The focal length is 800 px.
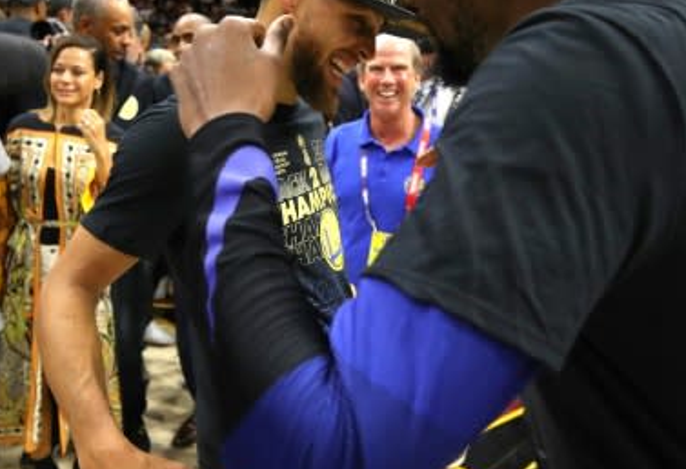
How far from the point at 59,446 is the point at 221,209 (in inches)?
141

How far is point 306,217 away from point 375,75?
180 cm

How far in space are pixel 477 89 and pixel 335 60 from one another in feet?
4.06

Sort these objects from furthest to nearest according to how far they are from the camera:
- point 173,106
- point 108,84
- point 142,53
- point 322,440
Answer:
1. point 142,53
2. point 108,84
3. point 173,106
4. point 322,440

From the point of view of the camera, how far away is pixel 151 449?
4183mm

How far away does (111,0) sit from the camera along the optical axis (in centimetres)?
417

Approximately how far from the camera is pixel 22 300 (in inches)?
136

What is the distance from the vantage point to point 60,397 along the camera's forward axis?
1.66 m

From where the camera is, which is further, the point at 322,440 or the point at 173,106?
the point at 173,106

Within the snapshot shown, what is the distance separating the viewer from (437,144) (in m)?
0.80

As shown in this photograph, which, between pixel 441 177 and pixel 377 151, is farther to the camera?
pixel 377 151

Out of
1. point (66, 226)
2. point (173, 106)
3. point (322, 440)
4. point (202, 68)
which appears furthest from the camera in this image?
point (66, 226)

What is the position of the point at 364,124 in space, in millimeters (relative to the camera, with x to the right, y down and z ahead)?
(105, -532, 3838)

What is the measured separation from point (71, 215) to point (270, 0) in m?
1.72

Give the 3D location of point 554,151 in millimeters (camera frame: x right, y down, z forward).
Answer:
(191, -75, 721)

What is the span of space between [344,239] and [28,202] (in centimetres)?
137

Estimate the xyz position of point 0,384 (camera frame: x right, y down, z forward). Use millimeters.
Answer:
(-1510, 660, 3552)

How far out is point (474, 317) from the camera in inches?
27.2

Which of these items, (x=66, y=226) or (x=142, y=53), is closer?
(x=66, y=226)

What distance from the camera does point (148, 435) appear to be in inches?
169

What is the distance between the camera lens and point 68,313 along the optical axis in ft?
5.66

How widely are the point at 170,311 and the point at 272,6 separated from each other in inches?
182

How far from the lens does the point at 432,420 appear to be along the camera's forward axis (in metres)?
0.72
